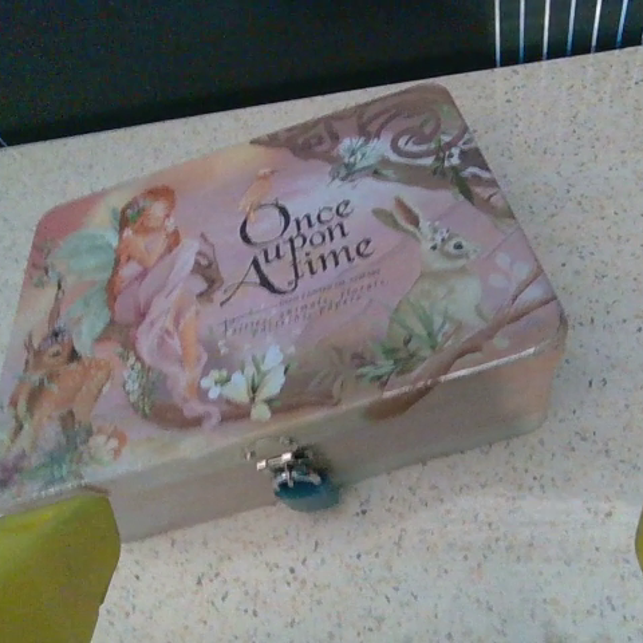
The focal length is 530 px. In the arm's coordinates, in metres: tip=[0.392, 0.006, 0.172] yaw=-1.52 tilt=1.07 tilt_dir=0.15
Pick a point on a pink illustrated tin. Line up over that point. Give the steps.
Pink illustrated tin: pixel (273, 281)
Going straight down, the gripper lands at: (445, 617)
Error right in the picture ≈ -0.059 m
Error up in the picture ≈ 0.126 m
Picture right, in the arm's axes = (cos(yaw), sin(yaw)) = (cos(-1.52), sin(-1.52)) = (0.051, -0.999)
Picture up, in the arm's axes = (-sin(yaw), cos(yaw)) = (0.999, 0.051)
Move = error right × picture right + error up × picture up = -0.059 × (0.051, -0.999) + 0.126 × (0.999, 0.051) = (0.123, 0.065) m
New position = tip + move = (0.392, 0.006) + (0.123, 0.065) = (0.515, 0.071) m
Distance to move = √(0.123² + 0.065²) = 0.139 m
Lined up before the move (within 0.02 m)? 0.139 ≥ 0.02, so no
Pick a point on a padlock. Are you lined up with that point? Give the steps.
Padlock: pixel (302, 486)
Going straight down, the gripper lands at: (445, 617)
Error right in the picture ≈ -0.055 m
Error up in the picture ≈ 0.048 m
Picture right, in the arm's axes = (cos(yaw), sin(yaw)) = (cos(-1.52), sin(-1.52)) = (0.051, -0.999)
Picture up, in the arm's axes = (-sin(yaw), cos(yaw)) = (0.999, 0.051)
Move = error right × picture right + error up × picture up = -0.055 × (0.051, -0.999) + 0.048 × (0.999, 0.051) = (0.045, 0.057) m
New position = tip + move = (0.392, 0.006) + (0.045, 0.057) = (0.437, 0.063) m
Distance to move = √(0.045² + 0.057²) = 0.073 m
Lined up (within 0.02 m)? 0.073 ≥ 0.02, so no
